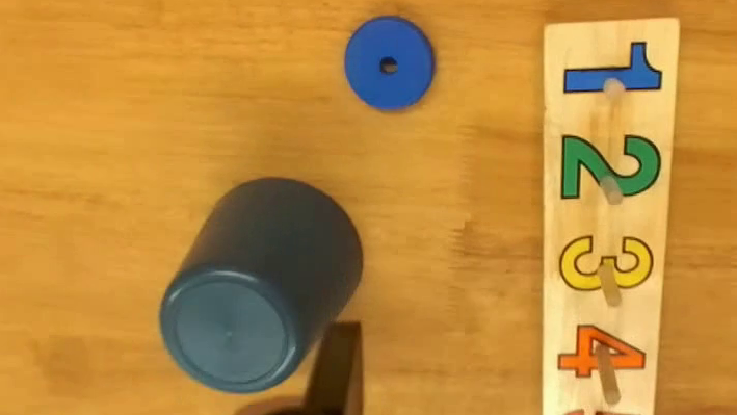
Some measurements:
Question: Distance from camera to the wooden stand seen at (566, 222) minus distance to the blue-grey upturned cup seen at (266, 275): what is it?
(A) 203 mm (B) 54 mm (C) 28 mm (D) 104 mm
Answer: B

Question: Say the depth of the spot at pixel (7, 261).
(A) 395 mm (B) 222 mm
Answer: A

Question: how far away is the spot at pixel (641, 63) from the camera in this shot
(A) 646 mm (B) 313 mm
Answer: B

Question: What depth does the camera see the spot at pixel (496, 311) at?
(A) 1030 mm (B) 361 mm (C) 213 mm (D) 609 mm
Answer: B

